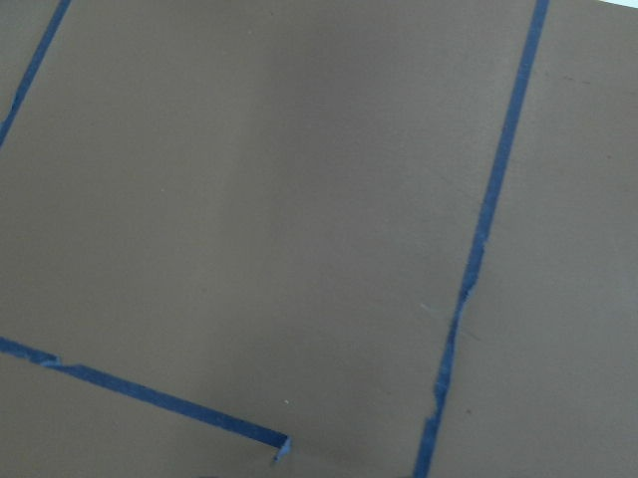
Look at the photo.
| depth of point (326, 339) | 33 cm. |
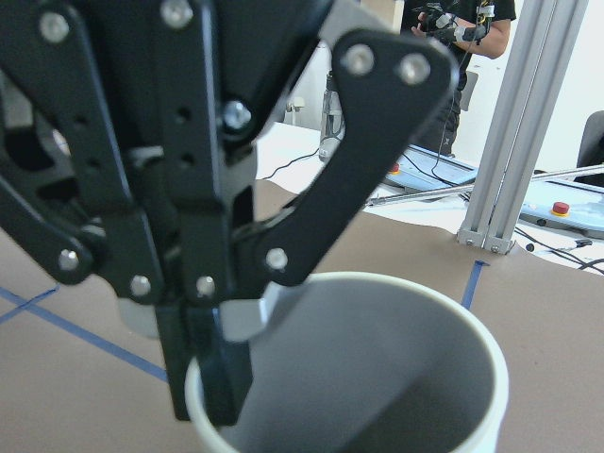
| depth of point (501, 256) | 58 cm. |
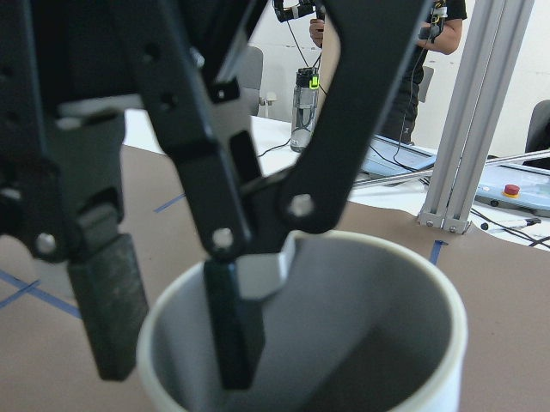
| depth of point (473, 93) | 50 cm. |
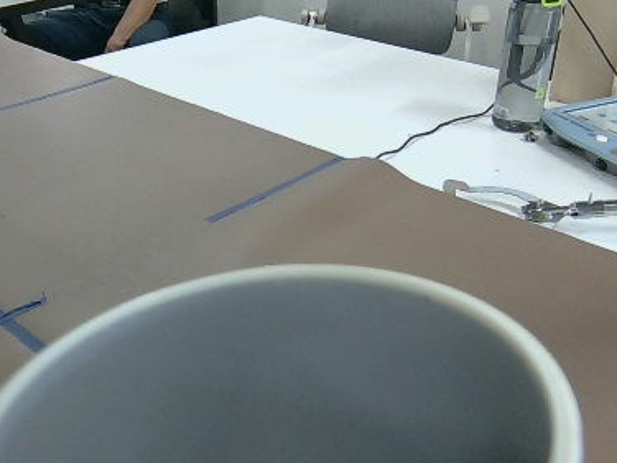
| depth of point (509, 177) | 102 cm. |
